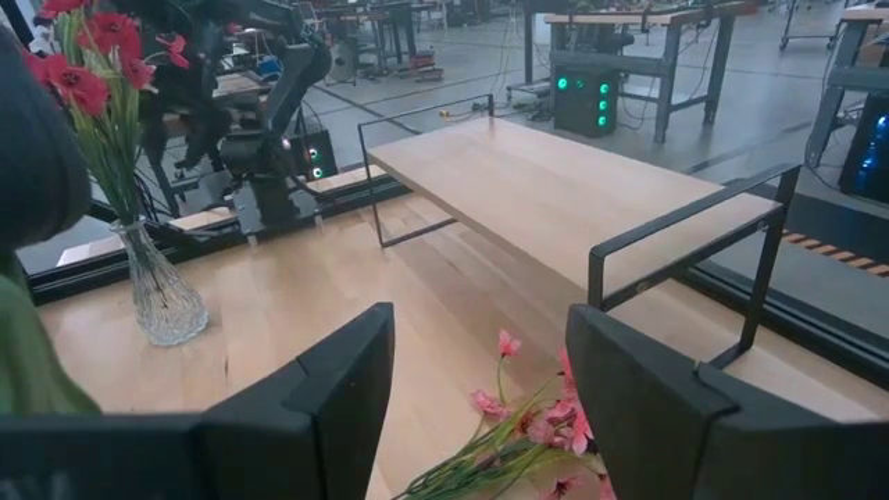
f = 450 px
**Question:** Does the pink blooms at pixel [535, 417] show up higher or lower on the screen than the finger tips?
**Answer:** lower

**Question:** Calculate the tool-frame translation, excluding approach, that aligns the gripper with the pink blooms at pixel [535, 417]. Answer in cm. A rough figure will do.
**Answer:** right by 6 centimetres, down by 19 centimetres

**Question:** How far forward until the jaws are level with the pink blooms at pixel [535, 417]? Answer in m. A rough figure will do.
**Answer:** approximately 0.19 metres

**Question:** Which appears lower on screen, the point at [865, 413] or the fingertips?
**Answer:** the point at [865, 413]

